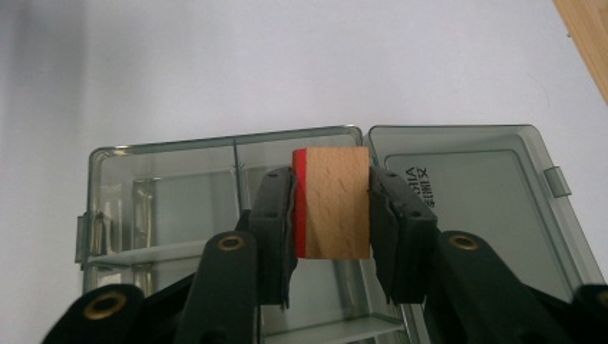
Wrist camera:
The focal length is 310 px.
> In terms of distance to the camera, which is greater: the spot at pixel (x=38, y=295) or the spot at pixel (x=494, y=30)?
the spot at pixel (x=494, y=30)
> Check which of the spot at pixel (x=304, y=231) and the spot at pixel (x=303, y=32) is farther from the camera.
the spot at pixel (x=303, y=32)
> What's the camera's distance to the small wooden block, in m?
0.083 m
